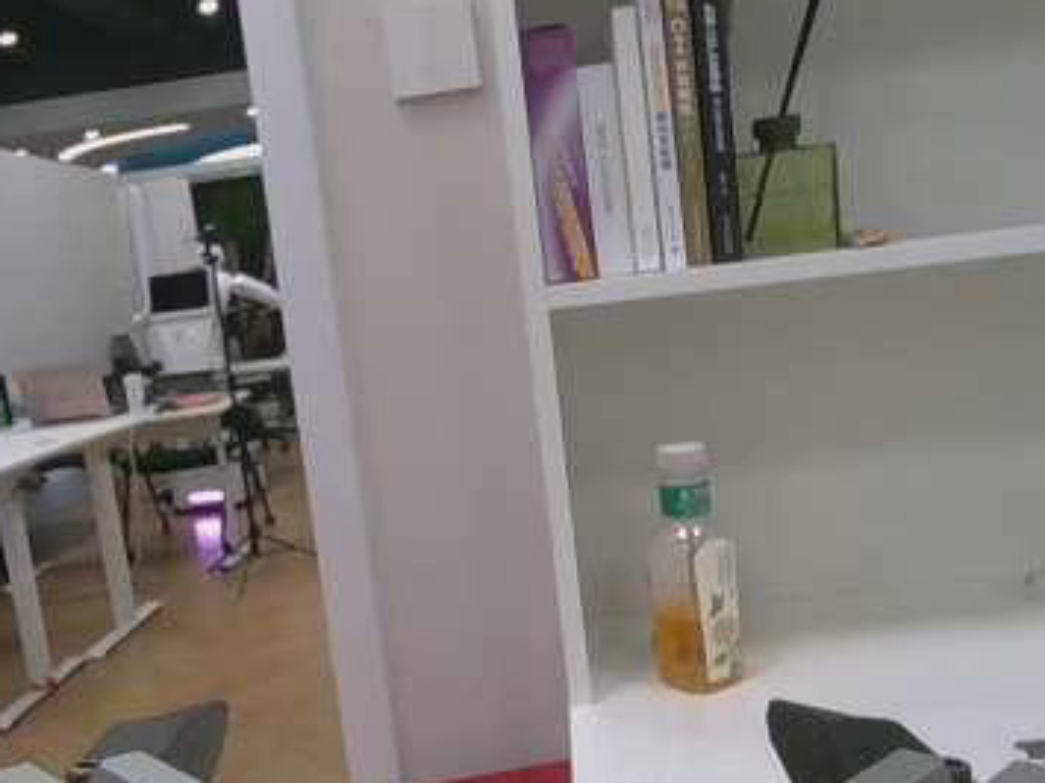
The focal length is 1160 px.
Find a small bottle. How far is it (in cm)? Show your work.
Location: (693, 566)
Edges: (684, 447), (701, 693)
Size in the image = √((701 - 684)² + (693 - 447)²) = 247 px
Real size ≈ 20.3 cm
Depth = focal length · real size / size in the image = 1160 · 20.3 / 247 = 95.3 cm
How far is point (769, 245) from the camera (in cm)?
99.5
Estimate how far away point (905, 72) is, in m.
1.074
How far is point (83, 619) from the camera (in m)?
4.253
